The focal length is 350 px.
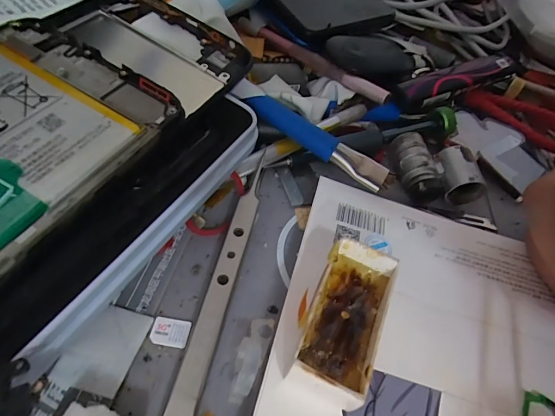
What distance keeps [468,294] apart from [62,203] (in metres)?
0.14

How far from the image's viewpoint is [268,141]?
0.574ft

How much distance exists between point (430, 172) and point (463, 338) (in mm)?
79

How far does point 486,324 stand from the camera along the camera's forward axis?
5.05 inches

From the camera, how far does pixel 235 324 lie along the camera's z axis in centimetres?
12.5

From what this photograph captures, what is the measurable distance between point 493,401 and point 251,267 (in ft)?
0.30

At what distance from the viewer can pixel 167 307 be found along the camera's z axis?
125 millimetres

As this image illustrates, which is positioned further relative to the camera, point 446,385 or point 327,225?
point 327,225

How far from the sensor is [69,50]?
0.433ft

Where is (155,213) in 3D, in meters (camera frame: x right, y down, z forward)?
(-0.038, 0.002, 0.109)

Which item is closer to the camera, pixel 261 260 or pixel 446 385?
pixel 446 385

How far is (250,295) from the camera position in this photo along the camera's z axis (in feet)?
0.43

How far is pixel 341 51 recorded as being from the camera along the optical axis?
0.20 meters

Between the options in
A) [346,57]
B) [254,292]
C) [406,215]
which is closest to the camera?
[254,292]

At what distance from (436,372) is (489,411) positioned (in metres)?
0.02

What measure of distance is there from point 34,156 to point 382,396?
125 millimetres

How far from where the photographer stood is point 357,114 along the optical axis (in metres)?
0.19

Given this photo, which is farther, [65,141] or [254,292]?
[254,292]

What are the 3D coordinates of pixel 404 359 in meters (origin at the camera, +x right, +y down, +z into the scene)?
(0.041, 0.049, 0.115)

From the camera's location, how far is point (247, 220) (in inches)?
5.54

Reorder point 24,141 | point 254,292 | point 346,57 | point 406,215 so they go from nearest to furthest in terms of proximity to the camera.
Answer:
point 24,141 → point 254,292 → point 406,215 → point 346,57

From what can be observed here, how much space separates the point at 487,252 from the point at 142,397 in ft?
0.48

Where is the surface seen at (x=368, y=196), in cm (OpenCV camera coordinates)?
(4.2, -0.5, 16.1)
